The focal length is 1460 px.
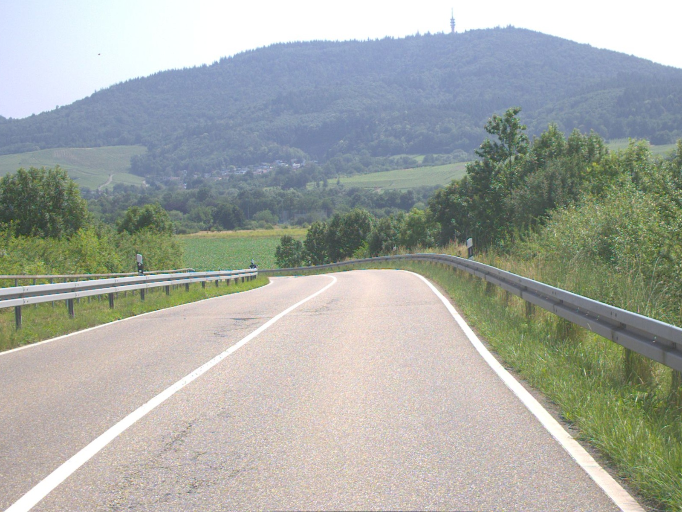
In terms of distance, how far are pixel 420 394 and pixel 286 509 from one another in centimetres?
507

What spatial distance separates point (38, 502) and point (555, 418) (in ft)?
14.5

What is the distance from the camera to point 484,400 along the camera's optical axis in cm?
1201

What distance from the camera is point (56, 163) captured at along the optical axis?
60.9 meters

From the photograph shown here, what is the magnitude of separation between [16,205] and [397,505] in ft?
176

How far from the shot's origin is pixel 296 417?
11.1 m

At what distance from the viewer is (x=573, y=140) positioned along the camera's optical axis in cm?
5812

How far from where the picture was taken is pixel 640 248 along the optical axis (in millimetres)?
24888

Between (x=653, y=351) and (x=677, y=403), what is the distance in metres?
0.94

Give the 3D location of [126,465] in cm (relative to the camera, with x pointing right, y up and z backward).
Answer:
(-130, -126, -890)

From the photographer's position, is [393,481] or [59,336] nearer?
[393,481]

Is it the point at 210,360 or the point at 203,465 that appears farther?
the point at 210,360

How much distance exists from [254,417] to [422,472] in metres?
2.70

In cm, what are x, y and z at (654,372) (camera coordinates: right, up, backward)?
(262, -96, -1216)

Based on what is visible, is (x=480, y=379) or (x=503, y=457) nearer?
(x=503, y=457)

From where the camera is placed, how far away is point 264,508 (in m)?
7.52

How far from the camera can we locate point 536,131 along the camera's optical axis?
200 ft

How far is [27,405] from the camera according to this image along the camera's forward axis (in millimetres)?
12253

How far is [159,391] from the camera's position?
13.2m

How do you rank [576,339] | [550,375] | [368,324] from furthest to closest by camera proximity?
1. [368,324]
2. [576,339]
3. [550,375]

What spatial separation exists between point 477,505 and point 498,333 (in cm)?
1150

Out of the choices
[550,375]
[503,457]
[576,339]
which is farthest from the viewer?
[576,339]

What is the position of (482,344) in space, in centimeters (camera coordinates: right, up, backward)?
(173, -108, -1785)
